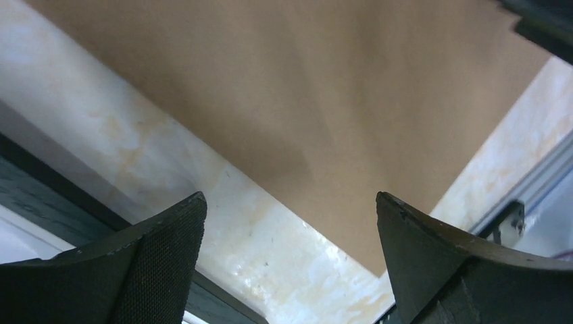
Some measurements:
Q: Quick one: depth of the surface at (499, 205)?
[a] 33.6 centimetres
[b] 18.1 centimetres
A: a
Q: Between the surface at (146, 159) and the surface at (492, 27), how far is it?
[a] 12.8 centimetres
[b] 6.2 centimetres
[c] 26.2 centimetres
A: c
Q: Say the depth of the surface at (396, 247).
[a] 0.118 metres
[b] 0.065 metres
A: a
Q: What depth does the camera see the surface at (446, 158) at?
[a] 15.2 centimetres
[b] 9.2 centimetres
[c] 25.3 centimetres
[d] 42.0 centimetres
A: c
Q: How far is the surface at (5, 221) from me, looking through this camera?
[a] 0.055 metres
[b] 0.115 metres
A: b
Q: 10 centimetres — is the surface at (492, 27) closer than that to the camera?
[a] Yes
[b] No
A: b
